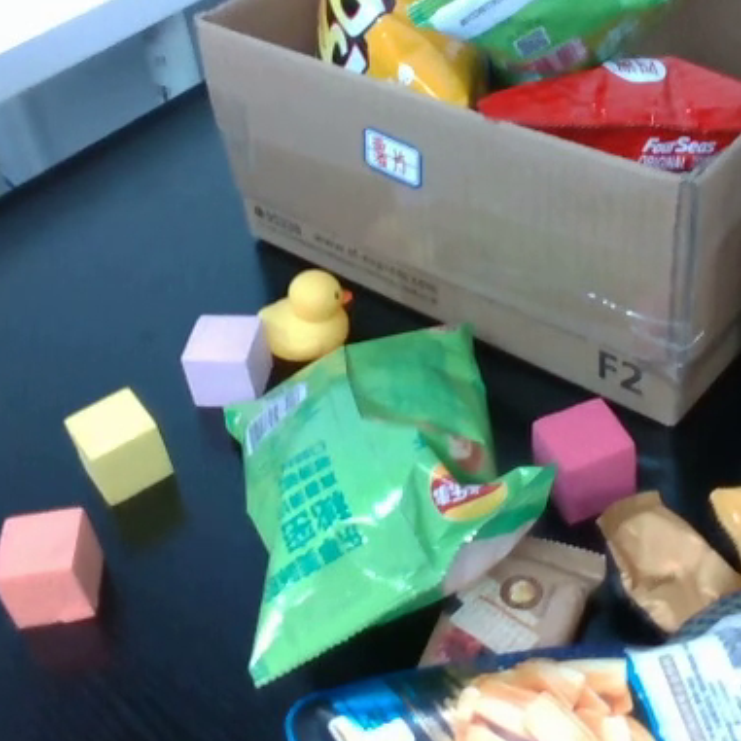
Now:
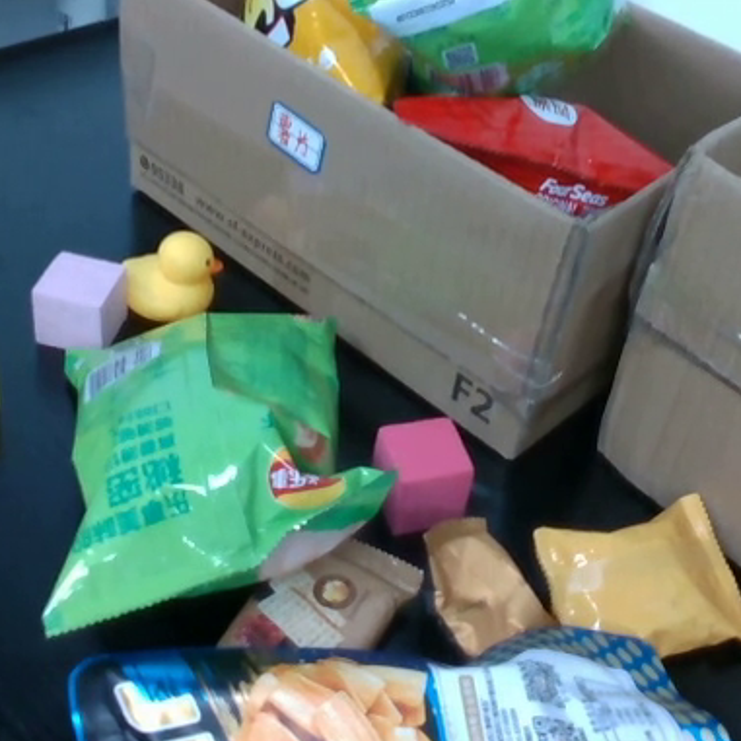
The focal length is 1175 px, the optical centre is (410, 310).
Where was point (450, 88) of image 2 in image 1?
[530, 74]
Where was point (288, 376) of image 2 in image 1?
[433, 390]
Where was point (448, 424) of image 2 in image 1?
[600, 405]
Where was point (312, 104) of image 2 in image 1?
[400, 122]
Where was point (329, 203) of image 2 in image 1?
[437, 213]
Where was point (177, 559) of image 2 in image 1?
[362, 590]
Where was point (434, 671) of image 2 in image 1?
[632, 656]
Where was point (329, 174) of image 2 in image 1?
[431, 185]
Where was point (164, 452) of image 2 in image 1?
[328, 490]
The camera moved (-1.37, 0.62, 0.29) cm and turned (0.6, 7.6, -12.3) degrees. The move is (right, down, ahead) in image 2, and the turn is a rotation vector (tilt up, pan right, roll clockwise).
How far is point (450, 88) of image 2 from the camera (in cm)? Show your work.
Same point in image 1: (530, 74)
Lens distortion: small
Corrected for the turn = (530, 74) rotated by (-0.6, -7.6, 12.3) degrees = (421, 102)
Disparity in x = 421 - 450 = -29 px
Pixels from centre = 421 - 410 = 11 px
Depth = (focal length · move right - pixels from centre · move ahead) / disparity = (1175 · (-1.37) - 11 · 0.29) / (-29) = (-1609.75 - 3.19) / (-29) = -1612.94 / (-29) = 55.6 cm
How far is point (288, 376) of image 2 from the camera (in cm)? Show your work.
Same point in image 1: (433, 390)
Lens distortion: small
Corrected for the turn = (433, 390) rotated by (-0.6, -7.6, 12.3) degrees = (259, 389)
Disparity in x = 259 - 288 = -29 px
Pixels from centre = 259 - 410 = -151 px
Depth = (focal length · move right - pixels from centre · move ahead) / disparity = (1175 · (-1.37) - (-151) · 0.29) / (-29) = (-1609.75 - (-43.79)) / (-29) = -1565.96 / (-29) = 54.0 cm
